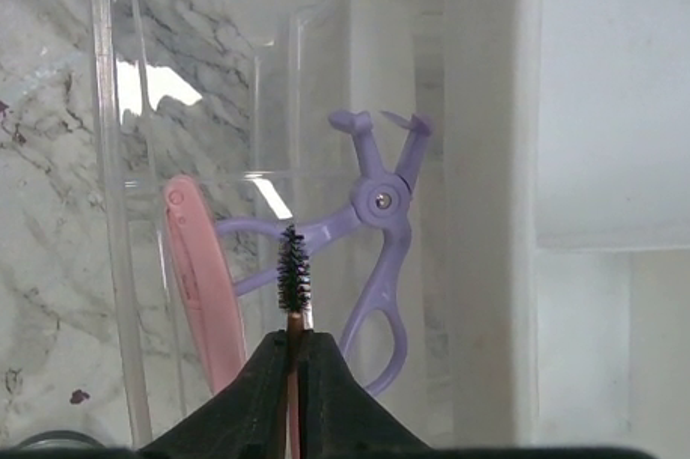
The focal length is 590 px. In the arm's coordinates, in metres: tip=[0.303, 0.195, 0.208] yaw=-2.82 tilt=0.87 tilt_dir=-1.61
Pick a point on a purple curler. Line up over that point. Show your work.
Purple curler: at (381, 200)
Spot straight below the gripper: (183, 280)
Gap right in the picture ≈ 0.039 m
Gap up in the picture ≈ 0.037 m
Picture right, in the arm's axes = (cos(yaw), sin(yaw)) = (cos(-2.82), sin(-2.82)) = (-0.949, -0.316)
Picture up, in the arm's axes = (-sin(yaw), cos(yaw)) = (0.316, -0.949)
Move = gap right · picture right + gap up · picture up = 0.039 · (-0.949, -0.316) + 0.037 · (0.316, -0.949) = (-0.025, -0.047) m
New position = tip + move = (0.303, 0.195) + (-0.025, -0.047) = (0.278, 0.148) m
Distance to move = √((-0.025)² + (-0.047)²) = 0.053 m
Lined up before the move (within 0.02 m)? 0.053 ≥ 0.02, so no
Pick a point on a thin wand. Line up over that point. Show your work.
Thin wand: at (290, 270)
Spot straight below the gripper: (183, 280)
Gap right in the picture ≈ -0.006 m (as if seen from straight overhead; perspective puts the point's pixel right of the landing spot)
Gap up in the picture ≈ 0.019 m
Picture right, in the arm's axes = (cos(yaw), sin(yaw)) = (cos(-2.82), sin(-2.82)) = (-0.949, -0.316)
Picture up, in the arm's axes = (-sin(yaw), cos(yaw)) = (0.316, -0.949)
Move = gap right · picture right + gap up · picture up = -0.006 · (-0.949, -0.316) + 0.019 · (0.316, -0.949) = (0.012, -0.016) m
New position = tip + move = (0.303, 0.195) + (0.012, -0.016) = (0.315, 0.179) m
Distance to move = √(0.012² + (-0.016)²) = 0.02000 m
Lined up before the move (within 0.02 m)? 0.02000 ≥ 0.02, so no
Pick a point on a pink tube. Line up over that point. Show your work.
Pink tube: at (199, 285)
Spot straight below the gripper: (183, 280)
Gap right in the picture ≈ -0.018 m (as if seen from straight overhead; perspective puts the point's pixel right of the landing spot)
Gap up in the picture ≈ 0.012 m
Picture right, in the arm's axes = (cos(yaw), sin(yaw)) = (cos(-2.82), sin(-2.82)) = (-0.949, -0.316)
Picture up, in the arm's axes = (-sin(yaw), cos(yaw)) = (0.316, -0.949)
Move = gap right · picture right + gap up · picture up = -0.018 · (-0.949, -0.316) + 0.012 · (0.316, -0.949) = (0.021, -0.006) m
New position = tip + move = (0.303, 0.195) + (0.021, -0.006) = (0.324, 0.189) m
Distance to move = √(0.021² + (-0.006)²) = 0.022 m
Lined up before the move (within 0.02 m)? 0.022 ≥ 0.02, so no
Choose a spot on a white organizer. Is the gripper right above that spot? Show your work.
White organizer: at (624, 97)
Spot straight below the gripper: (183, 280)
Gap right in the picture ≈ 0.091 m
Gap up in the picture ≈ 0.065 m
Picture right, in the arm's axes = (cos(yaw), sin(yaw)) = (cos(-2.82), sin(-2.82)) = (-0.949, -0.316)
Picture up, in the arm's axes = (-sin(yaw), cos(yaw)) = (0.316, -0.949)
Move = gap right · picture right + gap up · picture up = 0.091 · (-0.949, -0.316) + 0.065 · (0.316, -0.949) = (-0.066, -0.090) m
New position = tip + move = (0.303, 0.195) + (-0.066, -0.090) = (0.237, 0.105) m
Distance to move = √((-0.066)² + (-0.090)²) = 0.112 m
Lined up (within 0.02 m)? 0.112 ≥ 0.02, so no
